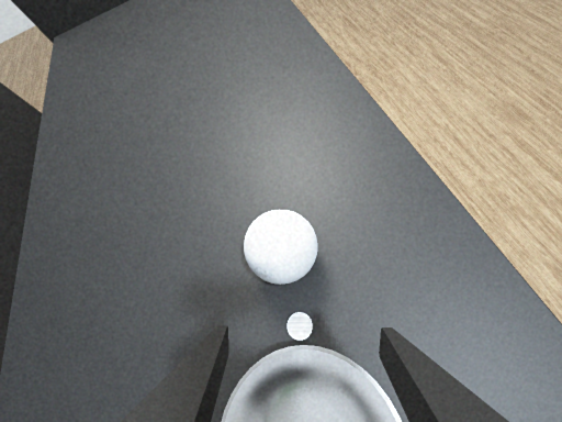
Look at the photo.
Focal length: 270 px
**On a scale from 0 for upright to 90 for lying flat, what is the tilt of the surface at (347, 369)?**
~38 degrees.

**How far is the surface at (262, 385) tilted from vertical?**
~48 degrees.

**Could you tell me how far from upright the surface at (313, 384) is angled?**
~70 degrees.

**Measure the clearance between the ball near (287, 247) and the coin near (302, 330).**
~2.9 cm.

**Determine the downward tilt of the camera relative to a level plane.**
~60 degrees.

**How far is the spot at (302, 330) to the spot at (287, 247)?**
~8.2 cm.

